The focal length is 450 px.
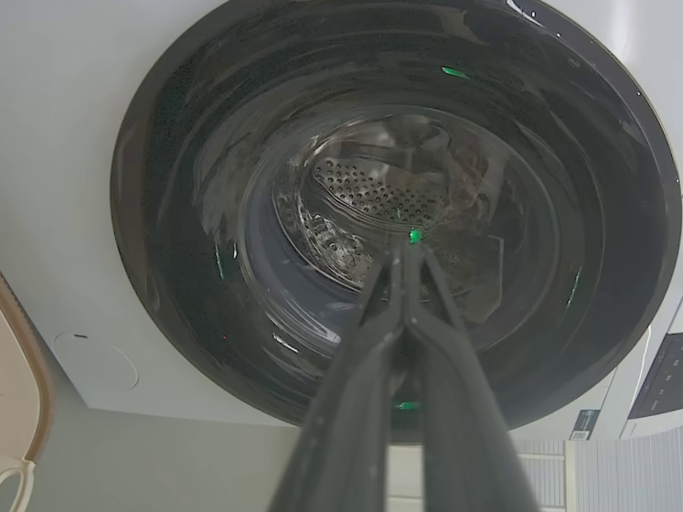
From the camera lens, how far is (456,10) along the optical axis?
0.906ft

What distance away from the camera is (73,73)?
0.411 meters

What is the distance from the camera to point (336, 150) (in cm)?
41.5

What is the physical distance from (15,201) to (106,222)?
10.2cm

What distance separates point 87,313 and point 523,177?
511mm

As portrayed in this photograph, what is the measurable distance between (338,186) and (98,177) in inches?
9.05

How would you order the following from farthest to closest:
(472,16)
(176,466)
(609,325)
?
(176,466) → (609,325) → (472,16)

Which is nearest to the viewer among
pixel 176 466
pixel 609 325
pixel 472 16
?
pixel 472 16

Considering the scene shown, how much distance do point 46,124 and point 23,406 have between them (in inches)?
10.51

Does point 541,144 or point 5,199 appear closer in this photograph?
point 541,144

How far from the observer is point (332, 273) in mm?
513

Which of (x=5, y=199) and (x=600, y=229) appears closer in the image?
(x=600, y=229)

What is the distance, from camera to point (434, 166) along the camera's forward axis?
410 millimetres

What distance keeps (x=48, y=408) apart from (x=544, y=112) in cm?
52.1

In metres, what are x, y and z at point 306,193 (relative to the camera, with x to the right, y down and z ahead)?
(-0.033, -0.063, 0.453)

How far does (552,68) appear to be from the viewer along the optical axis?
0.269 m

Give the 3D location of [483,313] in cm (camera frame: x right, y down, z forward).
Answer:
(15.6, 6.3, 48.3)

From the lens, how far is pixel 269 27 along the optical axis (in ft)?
1.023

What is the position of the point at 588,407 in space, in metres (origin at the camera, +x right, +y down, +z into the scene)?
(0.297, 0.185, 0.512)

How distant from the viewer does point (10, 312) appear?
1.441 ft

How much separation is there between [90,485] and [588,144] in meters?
0.792

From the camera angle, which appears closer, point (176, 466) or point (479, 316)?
point (479, 316)

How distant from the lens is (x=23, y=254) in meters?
0.546
